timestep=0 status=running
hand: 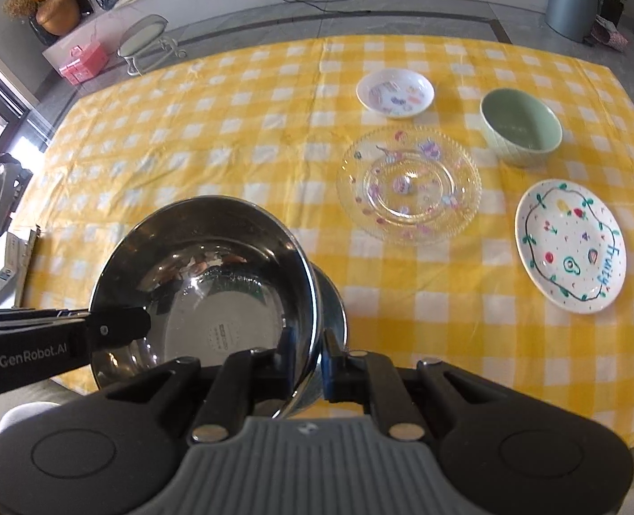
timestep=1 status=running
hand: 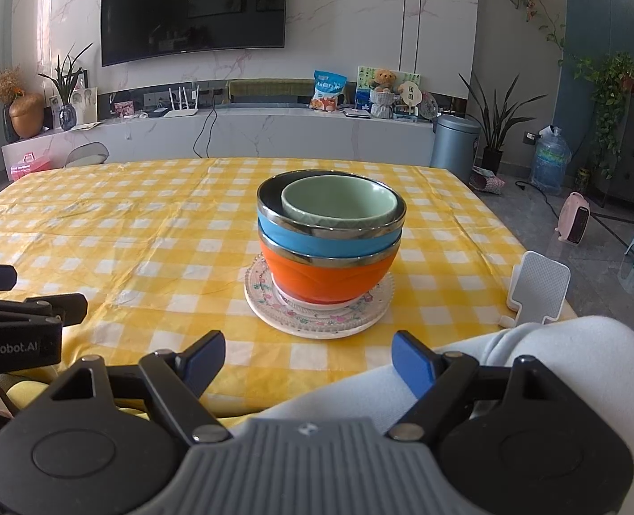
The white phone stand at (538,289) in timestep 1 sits thirty-one centimetres from the camera.
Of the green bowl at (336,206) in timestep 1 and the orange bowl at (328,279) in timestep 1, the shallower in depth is the orange bowl.
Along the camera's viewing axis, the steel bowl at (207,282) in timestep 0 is sixteen centimetres out.
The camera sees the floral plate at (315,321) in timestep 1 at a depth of thirty centimetres.
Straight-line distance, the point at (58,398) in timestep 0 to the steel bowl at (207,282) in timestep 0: forty-one centimetres.
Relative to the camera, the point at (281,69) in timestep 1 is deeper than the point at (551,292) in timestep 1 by one hundred fifty-one centimetres.
